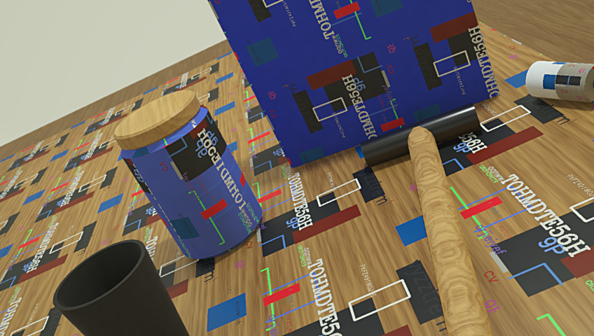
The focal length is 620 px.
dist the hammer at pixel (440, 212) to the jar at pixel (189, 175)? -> 21.8 cm
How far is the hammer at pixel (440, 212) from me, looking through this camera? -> 44.7 cm
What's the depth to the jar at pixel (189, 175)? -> 53.7 cm
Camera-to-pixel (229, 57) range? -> 122.5 cm
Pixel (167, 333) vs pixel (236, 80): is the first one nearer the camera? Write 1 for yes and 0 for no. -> 1
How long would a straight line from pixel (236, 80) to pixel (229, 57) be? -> 17.9 cm
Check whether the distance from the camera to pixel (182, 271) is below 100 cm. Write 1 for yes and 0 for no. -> 1
